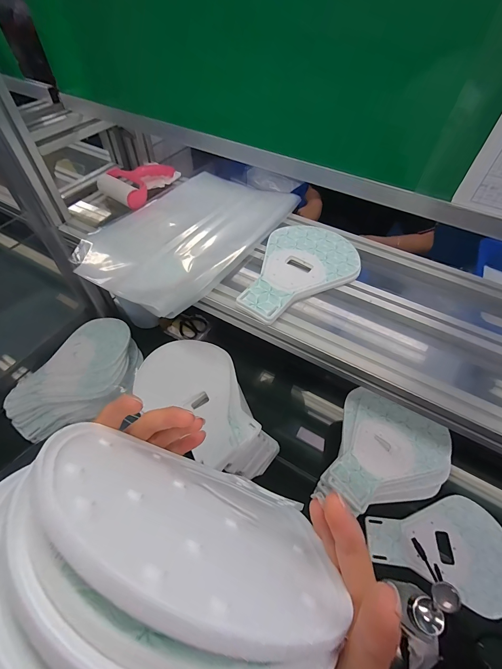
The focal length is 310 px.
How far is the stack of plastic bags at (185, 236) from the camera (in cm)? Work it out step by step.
Endpoints: (115, 296), (291, 194)
Physical span ≈ 40.9 cm
Span in the image = √((291 − 115)² + (296 − 194)²) = 203 px
Distance from the camera = focal length × physical span / span in the image = 310 × 40.9 / 203 = 62.5 cm
